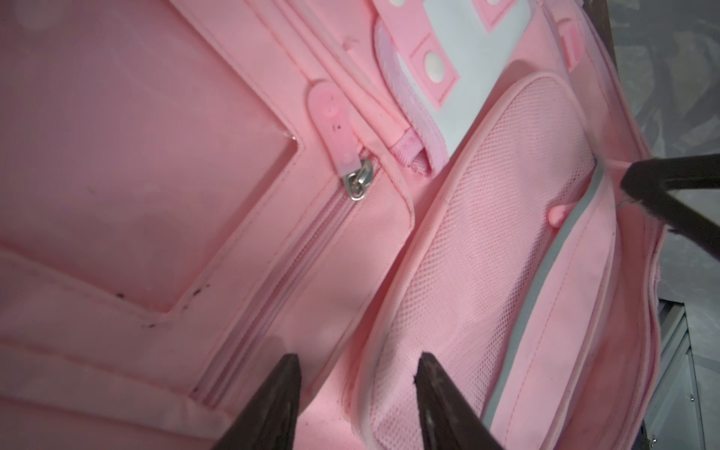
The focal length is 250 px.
Question: To blur out the grey reflective strip for privacy, which half of the image should I blur, right or left?
1. right 2. left
Answer: 1. right

Question: Pushing the grey reflective strip from its right side in the image, would it travel toward the middle or the edge of the photo?
1. the middle 2. the edge
Answer: 1. the middle

